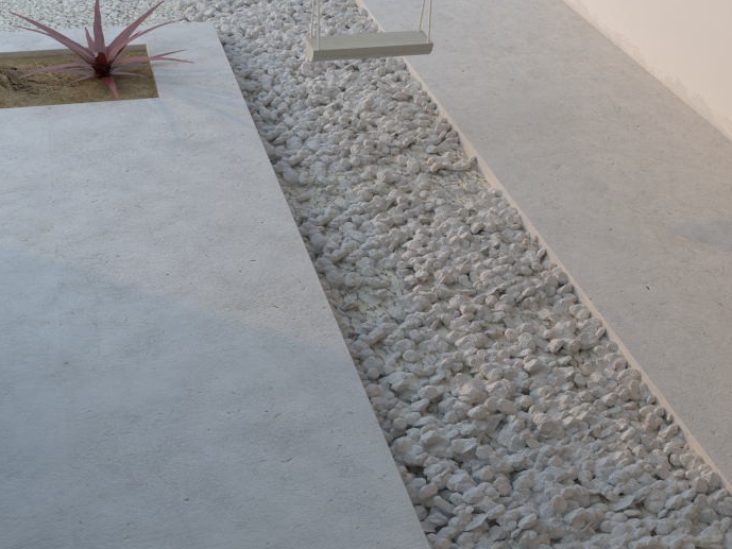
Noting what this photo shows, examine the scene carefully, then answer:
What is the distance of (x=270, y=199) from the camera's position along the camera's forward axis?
324cm

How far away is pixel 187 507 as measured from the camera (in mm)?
2122

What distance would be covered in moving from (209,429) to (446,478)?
607mm

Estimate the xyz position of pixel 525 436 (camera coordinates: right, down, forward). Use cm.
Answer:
(42, 43, 245)

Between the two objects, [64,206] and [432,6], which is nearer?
[64,206]

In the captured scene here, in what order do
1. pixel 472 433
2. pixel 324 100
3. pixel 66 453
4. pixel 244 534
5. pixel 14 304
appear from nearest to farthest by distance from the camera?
pixel 244 534 → pixel 66 453 → pixel 472 433 → pixel 14 304 → pixel 324 100

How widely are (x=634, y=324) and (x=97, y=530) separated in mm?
1707

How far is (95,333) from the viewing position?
2.60 m

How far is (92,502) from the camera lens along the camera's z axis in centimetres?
211

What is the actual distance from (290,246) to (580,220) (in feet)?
3.50

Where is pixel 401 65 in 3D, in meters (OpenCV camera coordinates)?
(0.16, -0.96, 4.41)

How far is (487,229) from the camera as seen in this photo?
333 cm

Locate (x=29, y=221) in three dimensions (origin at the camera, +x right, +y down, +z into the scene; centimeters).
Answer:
(-110, -17, 303)

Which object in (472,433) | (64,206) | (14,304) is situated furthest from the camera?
(64,206)

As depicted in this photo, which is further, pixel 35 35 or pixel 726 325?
pixel 35 35

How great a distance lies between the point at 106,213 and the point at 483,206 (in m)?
1.36

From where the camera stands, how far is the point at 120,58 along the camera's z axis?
417cm

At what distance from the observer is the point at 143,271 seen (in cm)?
285

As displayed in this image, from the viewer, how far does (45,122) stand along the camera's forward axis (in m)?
3.59

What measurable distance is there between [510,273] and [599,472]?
2.83 feet

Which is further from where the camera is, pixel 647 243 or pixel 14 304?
pixel 647 243

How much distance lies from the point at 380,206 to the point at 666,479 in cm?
146

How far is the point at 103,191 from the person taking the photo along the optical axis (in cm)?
321
